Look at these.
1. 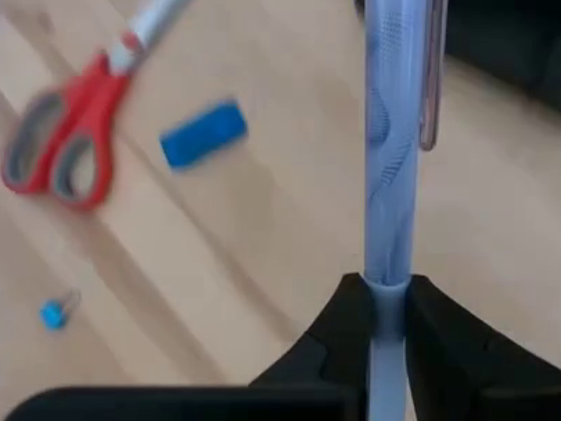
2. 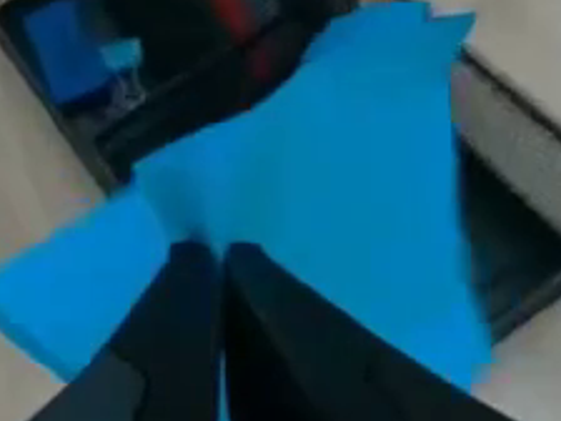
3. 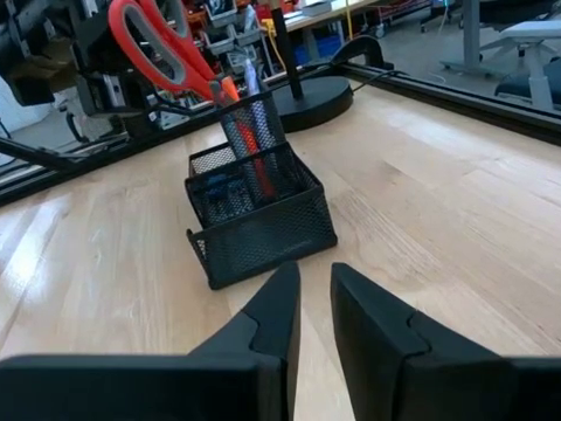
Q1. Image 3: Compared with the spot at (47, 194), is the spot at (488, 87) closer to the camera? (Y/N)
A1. N.

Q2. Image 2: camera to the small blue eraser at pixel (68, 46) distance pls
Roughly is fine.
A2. 292 mm or so.

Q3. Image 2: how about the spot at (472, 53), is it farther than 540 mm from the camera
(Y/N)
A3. N.

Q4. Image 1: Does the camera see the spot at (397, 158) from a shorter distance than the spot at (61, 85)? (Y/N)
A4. Y.

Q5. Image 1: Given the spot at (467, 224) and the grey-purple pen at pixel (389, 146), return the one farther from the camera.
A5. My answer is the spot at (467, 224).

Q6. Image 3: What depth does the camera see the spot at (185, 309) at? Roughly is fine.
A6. 283 mm from the camera.

